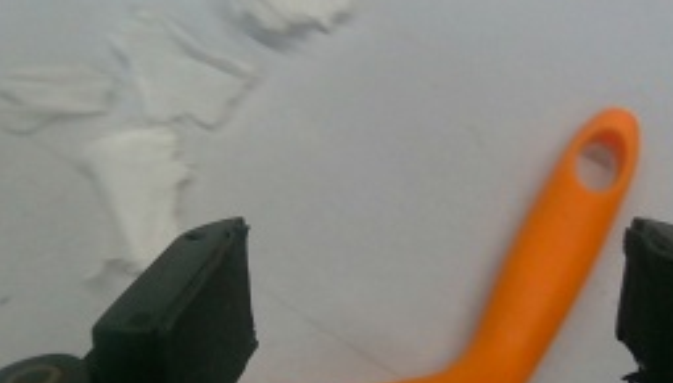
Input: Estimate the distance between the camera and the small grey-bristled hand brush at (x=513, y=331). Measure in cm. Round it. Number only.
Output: 16
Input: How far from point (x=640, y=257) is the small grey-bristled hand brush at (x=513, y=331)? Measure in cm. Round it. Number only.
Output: 8
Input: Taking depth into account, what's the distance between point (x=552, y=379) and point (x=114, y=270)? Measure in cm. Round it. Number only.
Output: 14
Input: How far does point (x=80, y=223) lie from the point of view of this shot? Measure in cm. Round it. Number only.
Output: 20
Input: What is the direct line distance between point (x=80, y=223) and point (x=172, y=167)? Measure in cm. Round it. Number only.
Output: 3
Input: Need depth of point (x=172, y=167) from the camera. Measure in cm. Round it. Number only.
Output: 20
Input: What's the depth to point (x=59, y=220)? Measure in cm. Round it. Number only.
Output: 20
